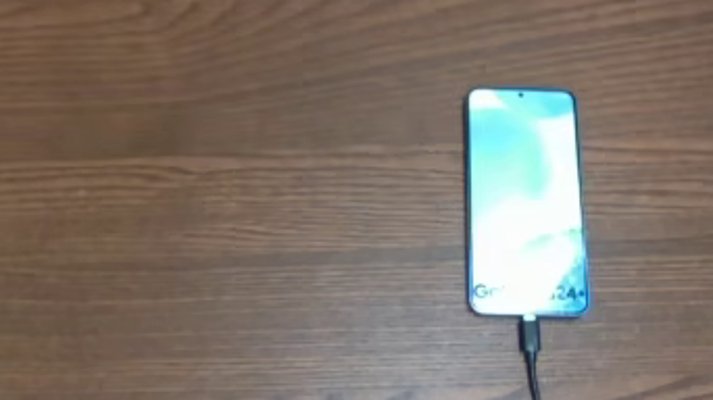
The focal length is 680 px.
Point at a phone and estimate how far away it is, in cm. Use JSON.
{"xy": [528, 271], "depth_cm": 43.1}
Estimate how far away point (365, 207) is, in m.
0.45
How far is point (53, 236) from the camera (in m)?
0.43
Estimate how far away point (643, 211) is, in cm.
45.1
